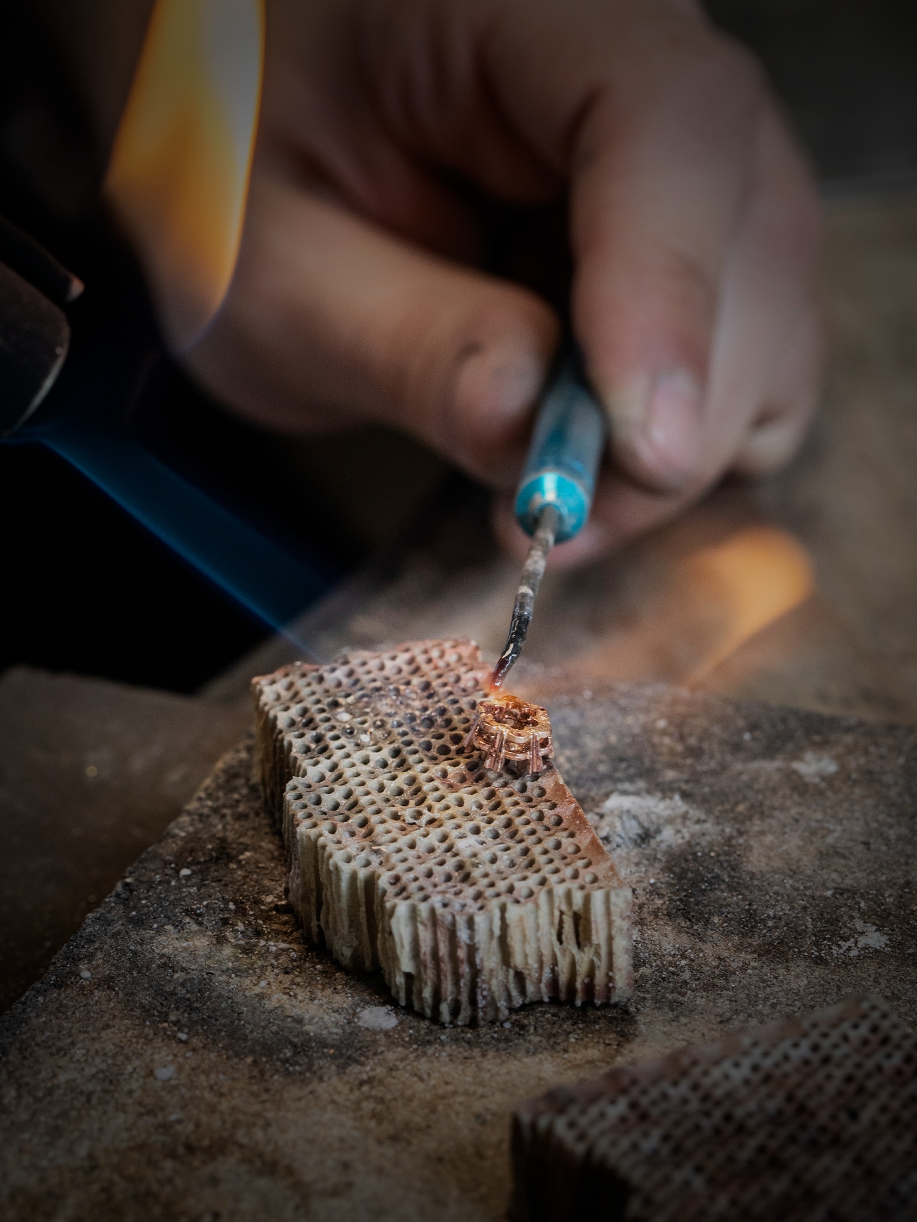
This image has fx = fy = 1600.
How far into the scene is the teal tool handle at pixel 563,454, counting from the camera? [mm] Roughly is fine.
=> about 251 mm
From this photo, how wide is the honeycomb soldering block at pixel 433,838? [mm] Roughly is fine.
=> about 37 mm
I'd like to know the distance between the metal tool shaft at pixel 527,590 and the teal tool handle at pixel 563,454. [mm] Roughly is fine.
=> about 35 mm
